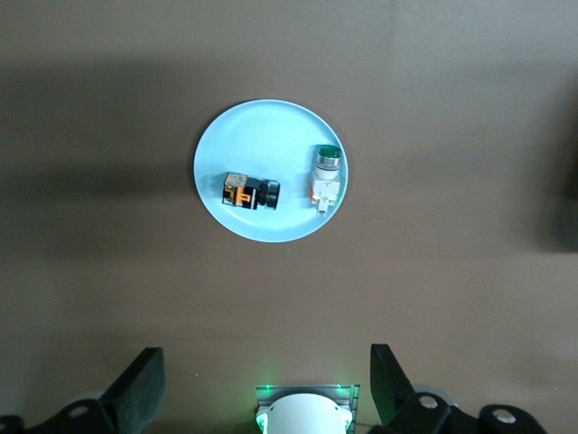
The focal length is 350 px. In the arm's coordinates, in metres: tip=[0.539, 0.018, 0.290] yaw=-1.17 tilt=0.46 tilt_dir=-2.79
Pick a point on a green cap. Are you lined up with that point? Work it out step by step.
Green cap: at (330, 152)
Where the gripper would land: (286, 144)
Gap right in the image ≈ 0.051 m
Gap up in the image ≈ -0.003 m
Image right, in the arm's axes = (cos(yaw), sin(yaw)) = (cos(-1.17), sin(-1.17)) = (0.390, -0.921)
Image up, in the arm's axes = (-sin(yaw), cos(yaw)) = (0.921, 0.390)
Move = gap right · image right + gap up · image up = 0.051 · (0.390, -0.921) + (-0.003) · (0.921, 0.390) = (0.017, -0.048) m
New position = tip + move = (0.539, 0.018) + (0.017, -0.048) = (0.556, -0.030) m
Length of the move = √(0.017² + (-0.048)²) = 0.051 m
Lined up (within 0.02 m)? 0.051 ≥ 0.02, so no
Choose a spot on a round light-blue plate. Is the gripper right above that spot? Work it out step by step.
Round light-blue plate: at (262, 117)
Where the gripper would land: (286, 144)
Gap right in the image ≈ -0.027 m
Gap up in the image ≈ 0.032 m
Image right, in the arm's axes = (cos(yaw), sin(yaw)) = (cos(-1.17), sin(-1.17)) = (0.390, -0.921)
Image up, in the arm's axes = (-sin(yaw), cos(yaw)) = (0.921, 0.390)
Move = gap right · image right + gap up · image up = -0.027 · (0.390, -0.921) + 0.032 · (0.921, 0.390) = (0.019, 0.037) m
New position = tip + move = (0.539, 0.018) + (0.019, 0.037) = (0.558, 0.055) m
Length of the move = √(0.019² + 0.037²) = 0.042 m
Lined up (within 0.02 m)? 0.042 ≥ 0.02, so no
